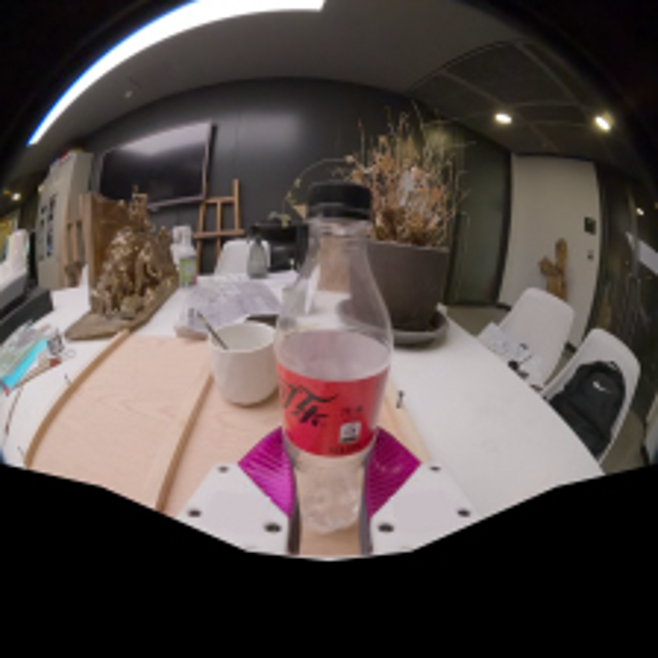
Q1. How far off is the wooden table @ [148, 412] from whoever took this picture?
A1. Approximately 27 cm.

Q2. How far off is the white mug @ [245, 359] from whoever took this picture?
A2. Approximately 28 cm.

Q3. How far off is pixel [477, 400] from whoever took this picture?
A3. Approximately 34 cm.

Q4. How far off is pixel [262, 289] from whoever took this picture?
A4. Approximately 77 cm.

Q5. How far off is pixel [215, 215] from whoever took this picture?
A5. Approximately 215 cm.

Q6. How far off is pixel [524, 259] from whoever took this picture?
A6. Approximately 296 cm.

